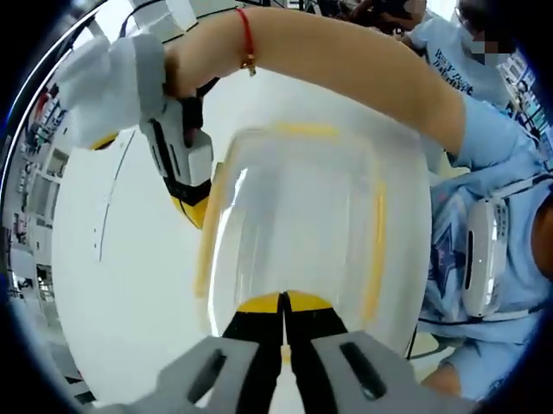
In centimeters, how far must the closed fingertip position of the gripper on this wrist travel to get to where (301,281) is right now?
7.5

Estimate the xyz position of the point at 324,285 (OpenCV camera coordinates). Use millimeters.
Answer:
(48, 88, 183)

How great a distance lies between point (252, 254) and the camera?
19.8cm

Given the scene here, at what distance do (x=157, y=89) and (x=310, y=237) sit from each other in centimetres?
19.2

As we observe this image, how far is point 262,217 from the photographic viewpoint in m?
0.208

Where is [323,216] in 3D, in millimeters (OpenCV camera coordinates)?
(48, 12, 202)

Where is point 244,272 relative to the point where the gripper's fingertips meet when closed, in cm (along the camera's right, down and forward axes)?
(-3.8, 2.5, 7.0)

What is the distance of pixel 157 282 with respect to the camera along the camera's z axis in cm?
19.8

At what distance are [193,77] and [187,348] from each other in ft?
1.001

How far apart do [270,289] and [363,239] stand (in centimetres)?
12.0

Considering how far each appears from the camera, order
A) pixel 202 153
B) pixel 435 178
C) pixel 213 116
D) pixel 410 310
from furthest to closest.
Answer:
pixel 435 178 > pixel 213 116 > pixel 410 310 > pixel 202 153

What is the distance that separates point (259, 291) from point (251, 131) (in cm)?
20.8

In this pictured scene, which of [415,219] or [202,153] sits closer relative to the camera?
[202,153]

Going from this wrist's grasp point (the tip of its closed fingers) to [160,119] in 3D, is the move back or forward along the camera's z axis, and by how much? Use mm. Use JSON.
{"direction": "back", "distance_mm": 31}

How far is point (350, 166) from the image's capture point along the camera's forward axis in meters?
0.214

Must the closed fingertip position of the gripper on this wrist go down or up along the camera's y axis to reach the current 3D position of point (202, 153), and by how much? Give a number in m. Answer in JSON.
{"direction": "up", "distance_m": 0.086}

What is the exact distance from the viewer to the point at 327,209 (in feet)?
0.668

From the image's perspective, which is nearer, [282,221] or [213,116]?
[282,221]

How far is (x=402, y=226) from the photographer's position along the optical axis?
0.625 feet

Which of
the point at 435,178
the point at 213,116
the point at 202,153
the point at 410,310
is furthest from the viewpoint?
the point at 435,178

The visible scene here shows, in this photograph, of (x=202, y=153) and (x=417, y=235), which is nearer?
(x=202, y=153)

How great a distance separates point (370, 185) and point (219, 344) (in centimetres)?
21.8

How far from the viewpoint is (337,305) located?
176mm

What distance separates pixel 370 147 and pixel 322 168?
0.079 meters

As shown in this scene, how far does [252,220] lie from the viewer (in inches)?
8.18

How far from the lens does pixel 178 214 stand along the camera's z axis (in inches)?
8.59

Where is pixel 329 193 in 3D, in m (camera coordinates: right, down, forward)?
(0.056, -0.014, 0.208)
